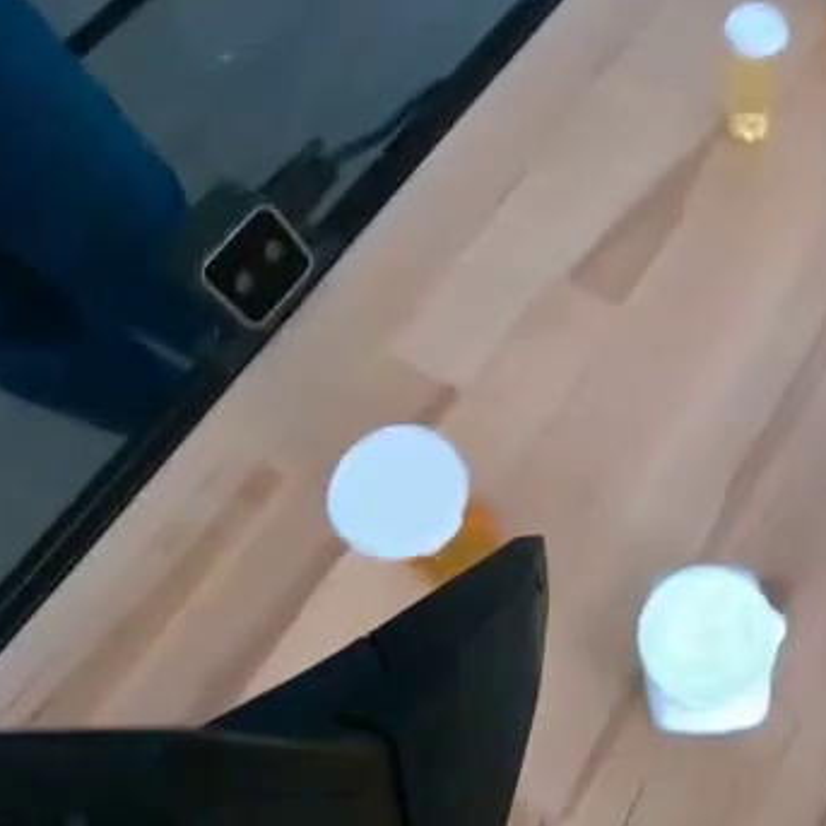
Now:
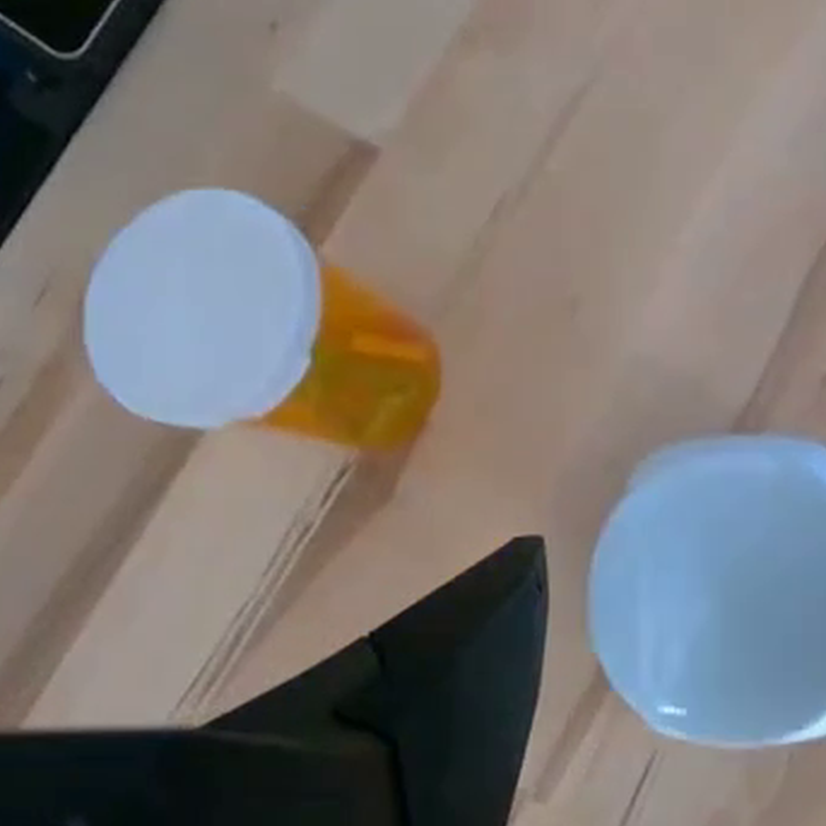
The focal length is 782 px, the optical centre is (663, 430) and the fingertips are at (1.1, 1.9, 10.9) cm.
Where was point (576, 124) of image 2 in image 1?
[592, 379]
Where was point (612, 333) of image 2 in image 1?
[613, 511]
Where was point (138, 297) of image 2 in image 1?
[363, 488]
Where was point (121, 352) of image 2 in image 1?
[357, 520]
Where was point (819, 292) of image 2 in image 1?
[742, 488]
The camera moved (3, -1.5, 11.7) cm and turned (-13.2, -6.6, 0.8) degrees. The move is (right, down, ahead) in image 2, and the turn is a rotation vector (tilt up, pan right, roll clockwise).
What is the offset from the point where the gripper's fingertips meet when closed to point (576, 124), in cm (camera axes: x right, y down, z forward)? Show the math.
Match in image 1: (592, 379)
Lens distortion: small
With the camera's turn undone = (592, 379) rotated by (13.2, 6.6, -0.8) degrees = (680, 193)
Disparity in x = 680 − 576 = 104 px
Pixels from centre = 680 − 663 = 17 px
Depth = (focal length × move right − pixels from centre × move ahead) / disparity = (782 × 3 − 17 × 11.7) / 104 = (2346 − 198.9) / 104 = 2147.1 / 104 = 20.6 cm
Right of the camera = (x − centre x) × depth / focal length = (576 − 663) × 20.6 / 782 = -2.3 cm
Down from the camera = (y − centre y) × depth / focal length = (124 − 430) × 20.6 / 782 = -8.1 cm
From the fingertips = (right, down, depth) − fingertips = (-2.3, -8.1, 20.6) − (1.1, 1.9, 10.9) = (-3.4, -10.0, 9.7) cm
Would the fingertips close on that exact spot? no
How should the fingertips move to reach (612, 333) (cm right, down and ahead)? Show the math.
Match in image 1: (613, 511)
Lens distortion: small
With the camera's turn undone = (613, 511) rotated by (13.2, 6.6, -0.8) degrees = (703, 330)
Disparity in x = 703 − 612 = 91 px
Pixels from centre = 703 − 663 = 40 px
Depth = (focal length × move right − pixels from centre × move ahead) / disparity = (782 × 3 − 40 × 11.7) / 91 = (2346 − 468) / 91 = 1878 / 91 = 20.6 cm
Right of the camera = (x − centre x) × depth / focal length = (612 − 663) × 20.6 / 782 = -1.3 cm
Down from the camera = (y − centre y) × depth / focal length = (333 − 430) × 20.6 / 782 = -2.6 cm
From the fingertips = (right, down, depth) − fingertips = (-1.3, -2.6, 20.6) − (1.1, 1.9, 10.9) = (-2.4, -4.5, 9.7) cm
Would the fingertips close on that exact spot? no
